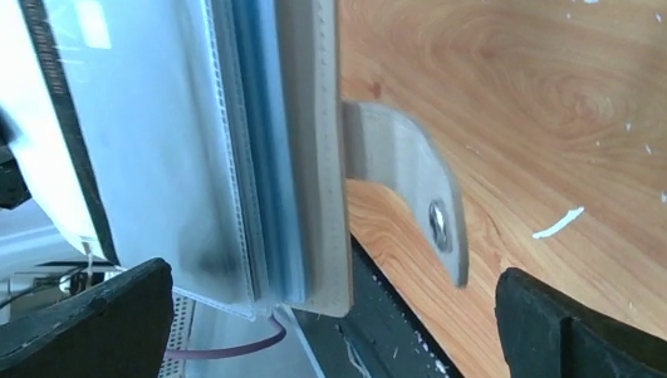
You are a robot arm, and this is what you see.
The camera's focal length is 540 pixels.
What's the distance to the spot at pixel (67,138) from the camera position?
6.2 inches

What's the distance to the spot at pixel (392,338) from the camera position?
15.0 inches

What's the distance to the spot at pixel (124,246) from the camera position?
6.6 inches

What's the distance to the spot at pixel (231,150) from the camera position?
5.2 inches

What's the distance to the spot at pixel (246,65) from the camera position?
4.9 inches

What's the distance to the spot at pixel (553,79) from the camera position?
10.5 inches

